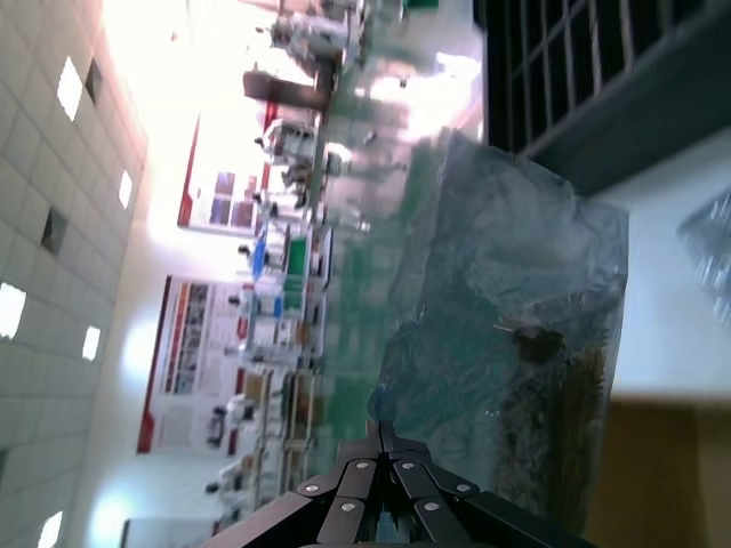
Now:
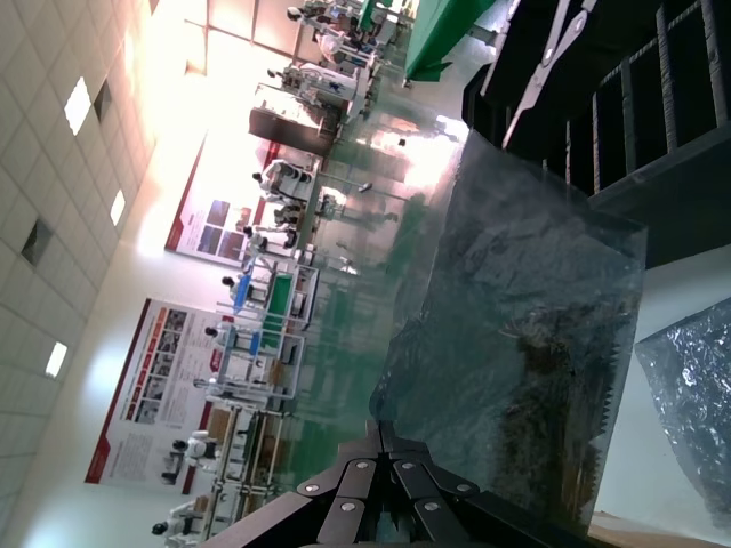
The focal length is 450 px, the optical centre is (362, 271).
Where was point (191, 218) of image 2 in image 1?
[198, 192]
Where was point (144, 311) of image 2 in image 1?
[166, 288]
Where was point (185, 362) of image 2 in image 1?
[213, 333]
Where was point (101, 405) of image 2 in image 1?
[139, 381]
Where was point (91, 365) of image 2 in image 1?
[125, 345]
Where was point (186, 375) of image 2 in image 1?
[216, 344]
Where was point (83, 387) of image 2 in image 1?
[121, 366]
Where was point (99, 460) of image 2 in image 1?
[147, 432]
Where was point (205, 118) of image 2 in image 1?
[198, 86]
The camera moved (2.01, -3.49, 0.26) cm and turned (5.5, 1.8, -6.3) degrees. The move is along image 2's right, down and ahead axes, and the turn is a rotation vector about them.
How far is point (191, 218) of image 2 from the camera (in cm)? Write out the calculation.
In image 1: (198, 192)
Lens distortion: small
Without the rotation = (198, 192) rotated by (-5.5, -1.8, 6.3) degrees = (192, 217)
Shift in x = 192 - 191 = 1 px, too small to triangulate
Estimated depth ~ 725.6 cm
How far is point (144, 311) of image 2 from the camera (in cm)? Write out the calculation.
In image 1: (166, 288)
Lens distortion: small
Without the rotation = (166, 288) rotated by (-5.5, -1.8, 6.3) degrees = (145, 309)
Shift in y = 309 - 311 = -2 px, too small to triangulate
Estimated depth ~ 671.4 cm
